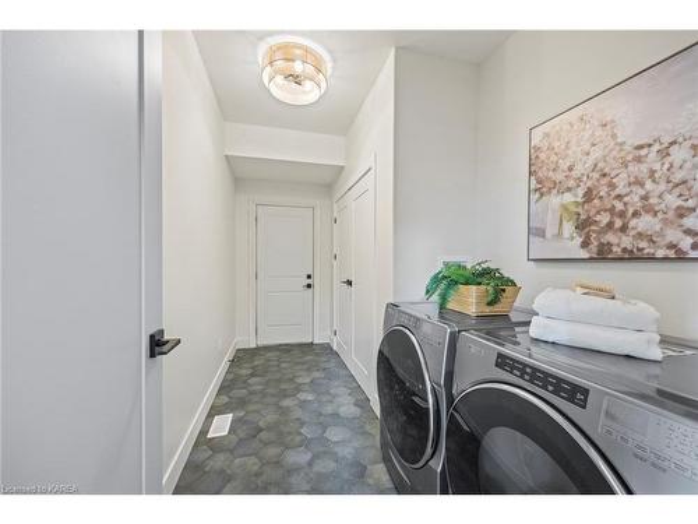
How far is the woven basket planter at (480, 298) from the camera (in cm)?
123.3
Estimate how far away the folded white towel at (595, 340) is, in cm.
72.7
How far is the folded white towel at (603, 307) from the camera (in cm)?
75.0
